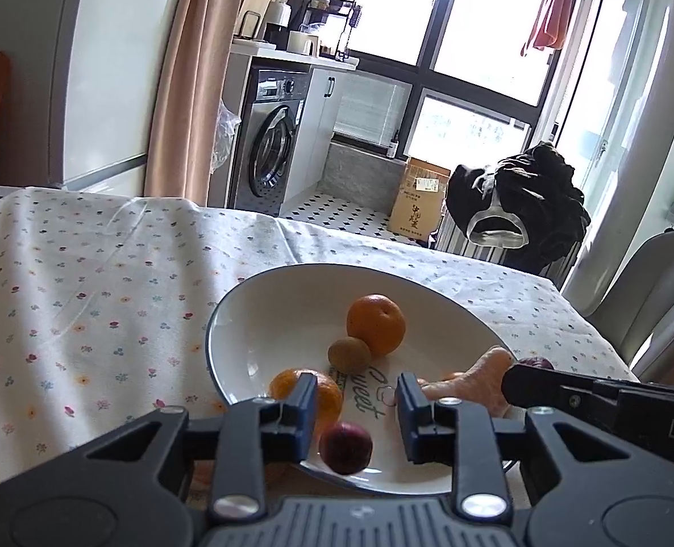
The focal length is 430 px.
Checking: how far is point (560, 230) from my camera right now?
107 cm
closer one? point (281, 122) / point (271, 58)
point (271, 58)
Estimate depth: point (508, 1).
210 cm
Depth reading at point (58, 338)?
23 cm
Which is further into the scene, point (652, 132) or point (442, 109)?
point (442, 109)
